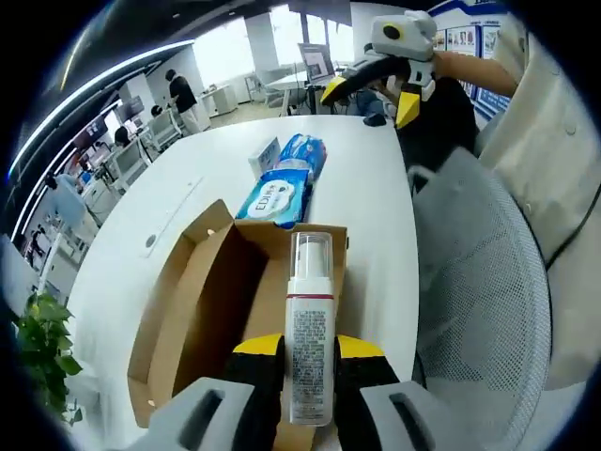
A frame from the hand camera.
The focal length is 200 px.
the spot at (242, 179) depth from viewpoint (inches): 18.5
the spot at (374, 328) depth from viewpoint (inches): 9.4
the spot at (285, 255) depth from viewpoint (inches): 11.9
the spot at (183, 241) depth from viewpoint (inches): 12.7
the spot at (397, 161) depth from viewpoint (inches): 17.6
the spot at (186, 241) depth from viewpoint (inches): 13.0
